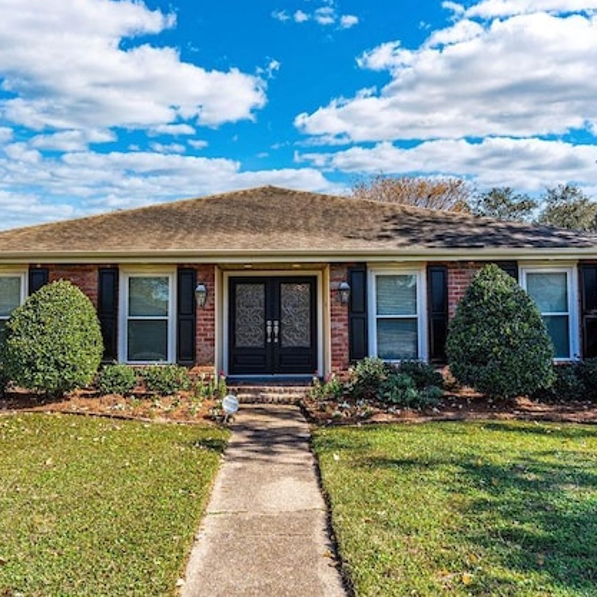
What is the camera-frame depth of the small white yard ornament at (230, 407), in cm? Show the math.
Opposite edges: (229, 393), (231, 421)
Actual size across the line of sight ≈ 38.2 cm
Size in the image = √((231 − 229)² + (421 − 393)²) = 28 px
Focal length ≈ 540 px
Depth = focal length × actual size ÷ size in the image = 540 × 38.2 ÷ 28 = 736.7 cm
